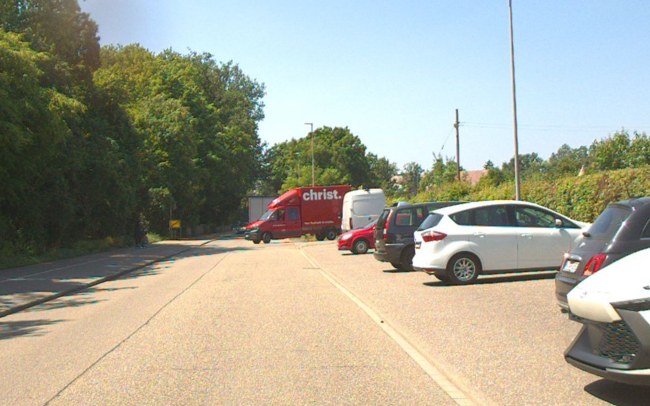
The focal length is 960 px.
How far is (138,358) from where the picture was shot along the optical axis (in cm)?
1031

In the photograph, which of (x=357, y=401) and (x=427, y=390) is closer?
(x=357, y=401)

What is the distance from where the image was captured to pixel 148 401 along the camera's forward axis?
7853 millimetres

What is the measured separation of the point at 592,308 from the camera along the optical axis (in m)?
7.70

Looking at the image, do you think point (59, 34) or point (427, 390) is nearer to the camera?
point (427, 390)

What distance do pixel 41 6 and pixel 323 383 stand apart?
43611 mm

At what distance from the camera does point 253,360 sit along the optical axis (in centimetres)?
1010

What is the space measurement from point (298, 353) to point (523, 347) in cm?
245

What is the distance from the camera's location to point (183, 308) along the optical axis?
16.2m

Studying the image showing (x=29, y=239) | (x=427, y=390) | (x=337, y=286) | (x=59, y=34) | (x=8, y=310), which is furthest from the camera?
(x=59, y=34)

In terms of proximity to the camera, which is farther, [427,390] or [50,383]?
[50,383]

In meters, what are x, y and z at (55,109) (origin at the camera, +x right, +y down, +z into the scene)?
(-11.14, -3.70, 39.04)

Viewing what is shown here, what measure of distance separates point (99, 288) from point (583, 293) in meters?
18.1

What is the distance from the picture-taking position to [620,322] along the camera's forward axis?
7.34m

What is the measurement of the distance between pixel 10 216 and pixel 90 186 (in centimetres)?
1281

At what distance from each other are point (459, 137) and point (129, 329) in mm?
55232

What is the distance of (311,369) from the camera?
958 cm

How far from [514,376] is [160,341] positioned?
15.7 ft

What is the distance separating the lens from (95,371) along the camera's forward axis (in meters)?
9.49

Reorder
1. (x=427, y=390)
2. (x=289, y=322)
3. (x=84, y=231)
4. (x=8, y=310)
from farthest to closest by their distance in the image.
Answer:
(x=84, y=231) > (x=8, y=310) > (x=289, y=322) > (x=427, y=390)

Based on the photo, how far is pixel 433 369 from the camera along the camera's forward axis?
957 centimetres

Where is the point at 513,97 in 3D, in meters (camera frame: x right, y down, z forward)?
(5.84, -3.11, 30.09)

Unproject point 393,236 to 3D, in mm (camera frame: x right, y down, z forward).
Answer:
(1822, 847, 25489)
